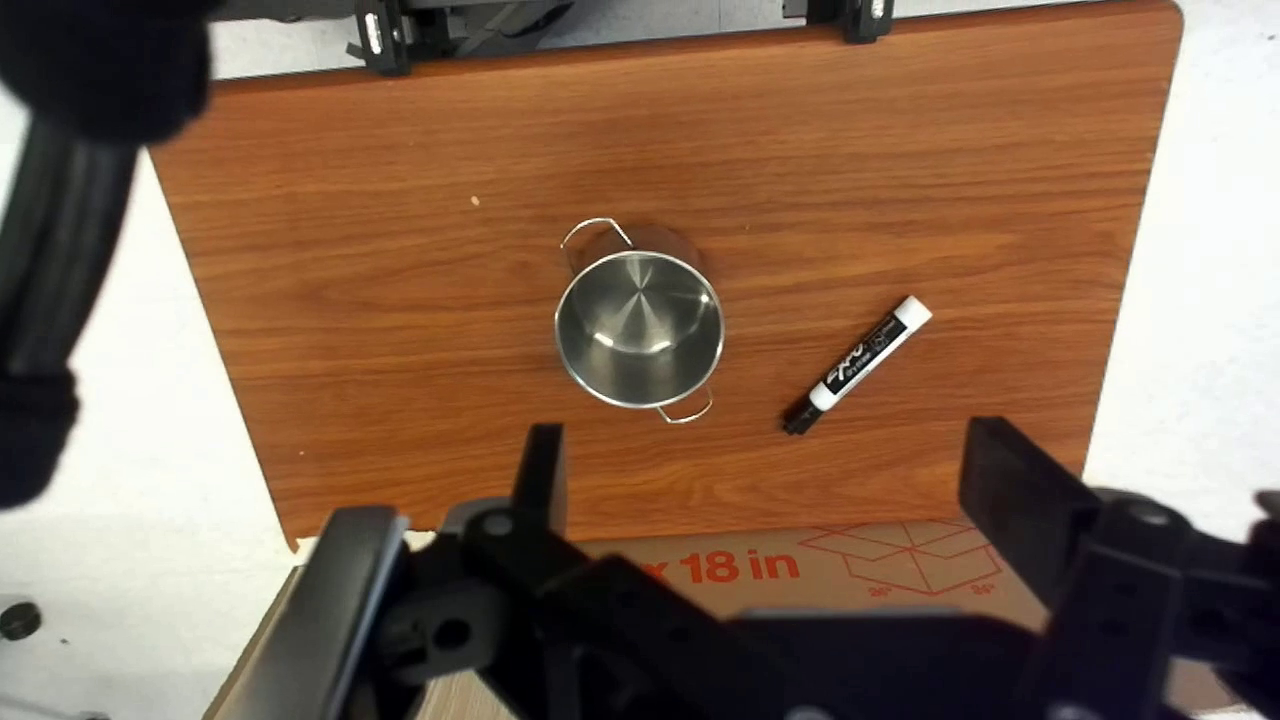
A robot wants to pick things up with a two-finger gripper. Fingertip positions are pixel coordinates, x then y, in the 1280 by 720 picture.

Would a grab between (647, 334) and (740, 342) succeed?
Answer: Yes

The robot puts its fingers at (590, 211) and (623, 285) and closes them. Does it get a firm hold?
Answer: Yes

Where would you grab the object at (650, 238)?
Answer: [[643, 314], [737, 315]]

